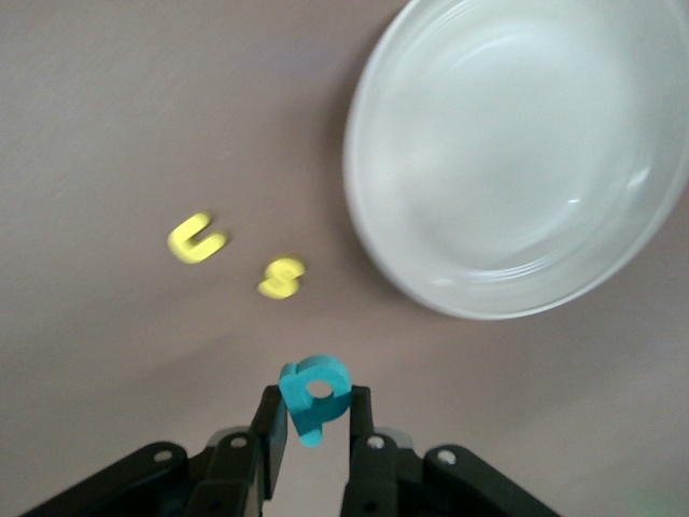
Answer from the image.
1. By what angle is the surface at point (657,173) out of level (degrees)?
46 degrees
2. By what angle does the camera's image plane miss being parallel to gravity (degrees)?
67 degrees
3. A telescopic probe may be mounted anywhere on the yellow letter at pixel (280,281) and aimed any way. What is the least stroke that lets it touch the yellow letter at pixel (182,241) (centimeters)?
2.8 cm
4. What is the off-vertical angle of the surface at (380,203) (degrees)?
47 degrees
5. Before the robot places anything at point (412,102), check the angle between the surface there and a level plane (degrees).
8 degrees
